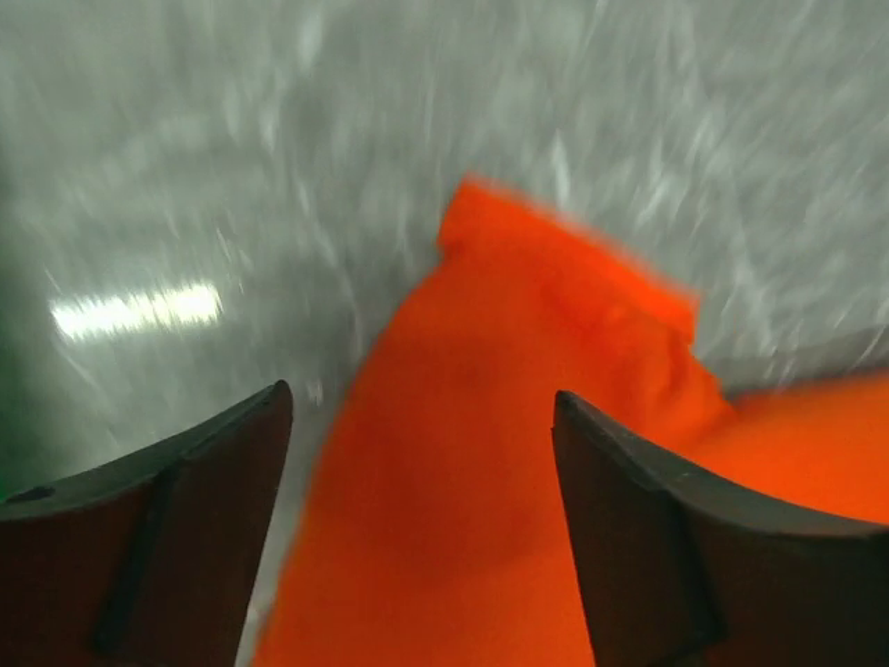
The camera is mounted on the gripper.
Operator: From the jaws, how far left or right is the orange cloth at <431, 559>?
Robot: 1 mm to the right
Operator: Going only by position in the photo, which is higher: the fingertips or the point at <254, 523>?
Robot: the fingertips
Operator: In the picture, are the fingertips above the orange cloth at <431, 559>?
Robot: yes
